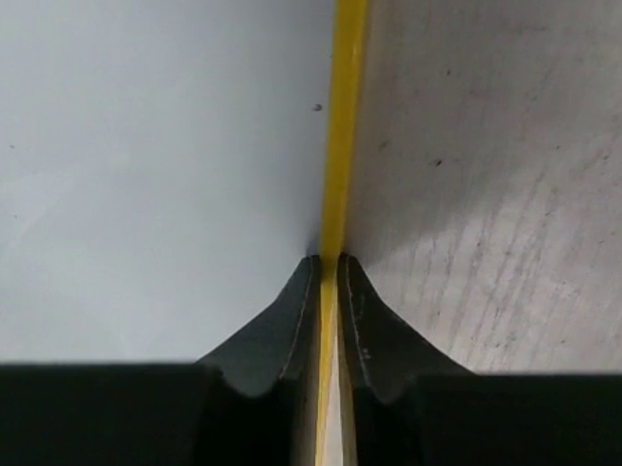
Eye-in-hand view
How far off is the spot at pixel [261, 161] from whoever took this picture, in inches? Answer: 5.4 inches
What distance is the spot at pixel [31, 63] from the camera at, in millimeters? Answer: 142 millimeters
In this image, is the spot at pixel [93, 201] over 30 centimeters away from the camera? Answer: no
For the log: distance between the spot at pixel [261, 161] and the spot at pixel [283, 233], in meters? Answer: 0.024 meters
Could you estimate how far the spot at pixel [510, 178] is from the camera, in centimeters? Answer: 11.7 centimeters
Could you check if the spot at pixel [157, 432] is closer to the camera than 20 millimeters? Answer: no
